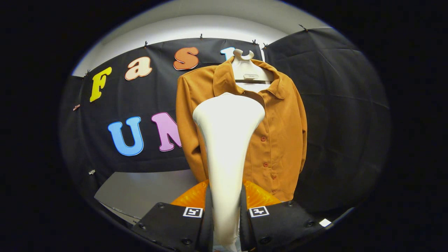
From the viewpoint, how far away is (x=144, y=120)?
26.08 inches

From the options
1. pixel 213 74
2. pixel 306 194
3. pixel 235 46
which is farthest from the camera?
pixel 235 46

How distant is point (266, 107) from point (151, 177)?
51.8 centimetres

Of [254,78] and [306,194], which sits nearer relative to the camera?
[254,78]

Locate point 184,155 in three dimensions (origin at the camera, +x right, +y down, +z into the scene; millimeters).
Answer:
(-320, 213, 813)

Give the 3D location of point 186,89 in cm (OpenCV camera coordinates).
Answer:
(-10.1, -12.2, 26.2)

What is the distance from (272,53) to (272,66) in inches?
37.07

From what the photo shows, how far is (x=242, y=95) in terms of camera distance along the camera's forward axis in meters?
0.28

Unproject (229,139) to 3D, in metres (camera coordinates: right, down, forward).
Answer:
(0.003, 0.009, 0.108)

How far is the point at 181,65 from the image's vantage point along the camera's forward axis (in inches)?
27.50

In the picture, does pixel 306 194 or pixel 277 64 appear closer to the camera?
pixel 306 194

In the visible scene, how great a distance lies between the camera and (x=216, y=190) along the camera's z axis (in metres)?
0.10

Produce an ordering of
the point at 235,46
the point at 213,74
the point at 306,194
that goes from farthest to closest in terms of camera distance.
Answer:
the point at 235,46
the point at 306,194
the point at 213,74

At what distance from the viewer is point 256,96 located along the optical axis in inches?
11.13

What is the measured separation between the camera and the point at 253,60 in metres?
0.31

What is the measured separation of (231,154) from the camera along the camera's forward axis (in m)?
0.11

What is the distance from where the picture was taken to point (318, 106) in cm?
58.4

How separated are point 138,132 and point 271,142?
2.757ft

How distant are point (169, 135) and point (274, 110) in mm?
712

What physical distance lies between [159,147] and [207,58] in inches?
35.47

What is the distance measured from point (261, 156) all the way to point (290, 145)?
0.12 m

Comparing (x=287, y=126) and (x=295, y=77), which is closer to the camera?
(x=287, y=126)

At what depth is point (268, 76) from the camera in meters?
0.32
